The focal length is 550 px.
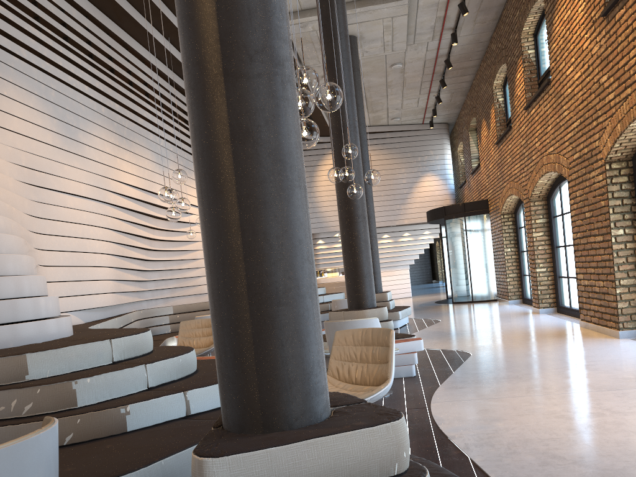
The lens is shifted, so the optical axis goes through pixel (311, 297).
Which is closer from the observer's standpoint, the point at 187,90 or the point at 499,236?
the point at 187,90

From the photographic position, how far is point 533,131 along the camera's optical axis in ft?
32.1

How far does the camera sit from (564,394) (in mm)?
4516

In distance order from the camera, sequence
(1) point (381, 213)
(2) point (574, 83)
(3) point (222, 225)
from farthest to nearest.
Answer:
1. (1) point (381, 213)
2. (2) point (574, 83)
3. (3) point (222, 225)

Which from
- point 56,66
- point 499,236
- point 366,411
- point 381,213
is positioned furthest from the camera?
point 381,213

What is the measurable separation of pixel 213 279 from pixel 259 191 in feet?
1.05

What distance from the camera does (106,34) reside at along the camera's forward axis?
831 centimetres

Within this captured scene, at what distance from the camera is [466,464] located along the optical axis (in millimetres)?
3214

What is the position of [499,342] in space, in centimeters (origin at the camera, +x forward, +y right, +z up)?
(762, 262, -62)

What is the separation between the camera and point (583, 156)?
7.49 m

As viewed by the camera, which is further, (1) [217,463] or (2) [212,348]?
(2) [212,348]

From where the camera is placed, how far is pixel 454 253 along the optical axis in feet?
50.5

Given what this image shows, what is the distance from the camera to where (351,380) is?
4.03 metres

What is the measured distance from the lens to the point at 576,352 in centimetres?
629

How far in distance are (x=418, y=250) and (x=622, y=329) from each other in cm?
1434

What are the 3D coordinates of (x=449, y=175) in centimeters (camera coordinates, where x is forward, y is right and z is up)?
(1959, 495, 437)

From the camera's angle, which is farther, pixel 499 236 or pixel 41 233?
pixel 499 236

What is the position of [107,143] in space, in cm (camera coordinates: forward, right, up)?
(780, -291, 219)

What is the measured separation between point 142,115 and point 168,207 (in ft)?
5.26

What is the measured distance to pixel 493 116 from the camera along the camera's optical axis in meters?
13.1

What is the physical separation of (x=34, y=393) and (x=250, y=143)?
2.27m

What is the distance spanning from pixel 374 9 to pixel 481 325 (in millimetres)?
6159

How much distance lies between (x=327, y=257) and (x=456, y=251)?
5.77m
